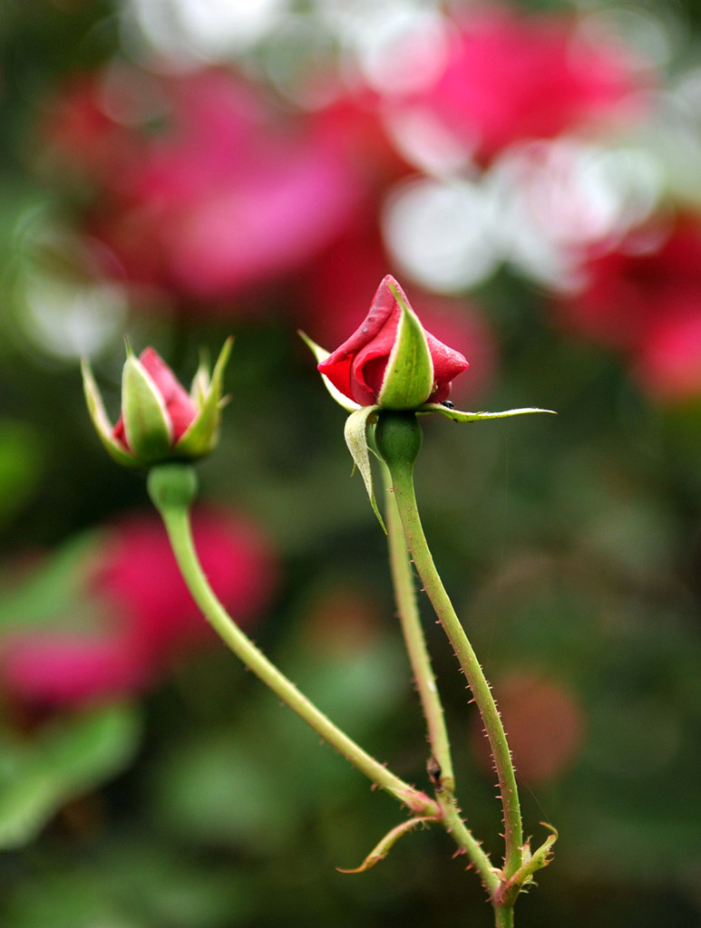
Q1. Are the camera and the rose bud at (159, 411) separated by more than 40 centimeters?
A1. No.

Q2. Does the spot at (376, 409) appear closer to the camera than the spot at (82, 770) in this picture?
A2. Yes.

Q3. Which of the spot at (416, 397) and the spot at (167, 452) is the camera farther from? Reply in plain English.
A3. The spot at (167, 452) is the more distant one.

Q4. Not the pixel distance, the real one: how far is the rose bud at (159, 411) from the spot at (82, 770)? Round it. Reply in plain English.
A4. I get 13 centimeters.

